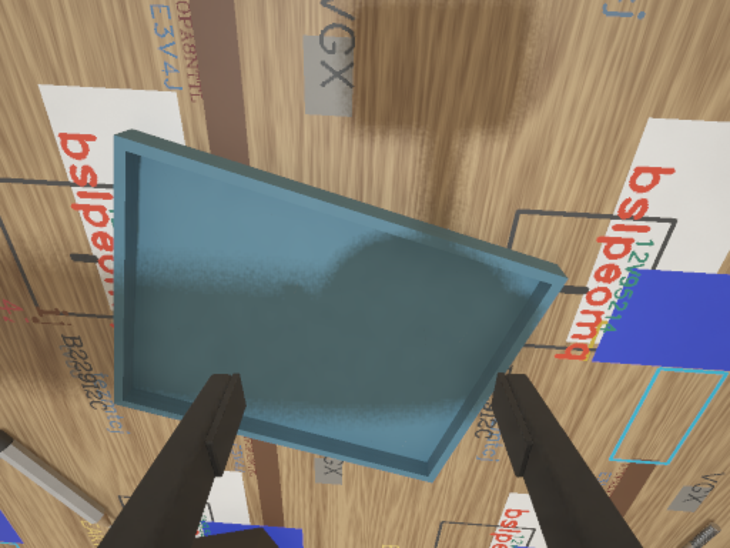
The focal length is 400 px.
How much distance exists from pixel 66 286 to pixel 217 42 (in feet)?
0.455

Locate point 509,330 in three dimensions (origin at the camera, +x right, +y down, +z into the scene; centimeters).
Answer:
(6.8, 2.7, 19.0)

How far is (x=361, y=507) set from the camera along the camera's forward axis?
0.272 metres

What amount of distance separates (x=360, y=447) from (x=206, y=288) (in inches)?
5.02

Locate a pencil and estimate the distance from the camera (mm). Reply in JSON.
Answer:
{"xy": [52, 481], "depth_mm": 264}

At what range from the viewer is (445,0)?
0.131 m

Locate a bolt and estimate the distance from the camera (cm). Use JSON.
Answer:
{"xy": [703, 535], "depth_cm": 25.8}

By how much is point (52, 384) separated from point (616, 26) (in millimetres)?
314

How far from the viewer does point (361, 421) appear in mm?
227

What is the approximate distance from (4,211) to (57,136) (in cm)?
4.9

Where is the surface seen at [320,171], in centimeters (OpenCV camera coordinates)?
(-1.8, -4.1, 16.1)

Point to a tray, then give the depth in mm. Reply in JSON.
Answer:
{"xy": [310, 308], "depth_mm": 190}

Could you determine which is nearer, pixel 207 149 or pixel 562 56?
pixel 562 56

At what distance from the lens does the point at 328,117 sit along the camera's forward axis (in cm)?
15.1

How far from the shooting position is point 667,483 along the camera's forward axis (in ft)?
0.799

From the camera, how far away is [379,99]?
147 mm

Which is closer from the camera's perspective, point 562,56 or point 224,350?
point 562,56

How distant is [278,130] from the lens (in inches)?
6.06

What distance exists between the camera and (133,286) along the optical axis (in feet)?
0.614

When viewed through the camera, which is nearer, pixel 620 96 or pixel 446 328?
pixel 620 96
